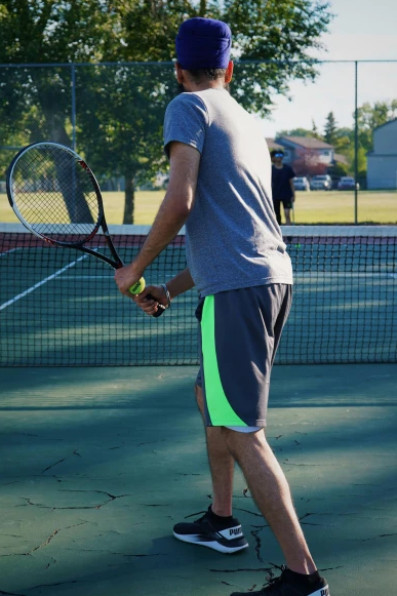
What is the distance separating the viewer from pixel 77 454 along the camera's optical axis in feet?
14.0

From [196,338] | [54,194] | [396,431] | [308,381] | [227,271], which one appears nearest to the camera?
[227,271]

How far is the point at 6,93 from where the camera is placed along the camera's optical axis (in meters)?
16.5

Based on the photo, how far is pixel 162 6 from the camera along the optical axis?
20.0 m

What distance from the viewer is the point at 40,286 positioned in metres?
10.7

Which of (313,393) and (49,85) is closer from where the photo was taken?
(313,393)

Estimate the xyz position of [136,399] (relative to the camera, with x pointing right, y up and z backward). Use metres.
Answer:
(-0.36, -0.59, -5.31)

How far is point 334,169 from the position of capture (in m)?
18.4

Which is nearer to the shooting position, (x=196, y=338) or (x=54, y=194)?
(x=196, y=338)

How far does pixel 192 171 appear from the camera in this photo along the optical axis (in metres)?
2.63

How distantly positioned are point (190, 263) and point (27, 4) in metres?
17.5

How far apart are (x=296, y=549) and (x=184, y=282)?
1000mm

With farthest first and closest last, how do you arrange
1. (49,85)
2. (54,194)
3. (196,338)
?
(49,85) → (54,194) → (196,338)

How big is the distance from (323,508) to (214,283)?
130 cm

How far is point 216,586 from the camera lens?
2.94m

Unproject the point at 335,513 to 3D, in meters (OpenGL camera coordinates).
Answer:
(0.53, -0.83, -3.51)

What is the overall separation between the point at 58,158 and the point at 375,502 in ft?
37.3

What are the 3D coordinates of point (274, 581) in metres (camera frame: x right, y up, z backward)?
(0.23, -0.86, -2.77)

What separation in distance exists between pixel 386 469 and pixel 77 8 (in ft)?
56.9

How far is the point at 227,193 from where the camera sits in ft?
8.81

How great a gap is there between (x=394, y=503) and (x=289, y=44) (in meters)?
19.1

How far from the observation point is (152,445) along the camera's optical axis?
439 centimetres

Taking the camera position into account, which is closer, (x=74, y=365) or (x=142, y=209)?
(x=74, y=365)
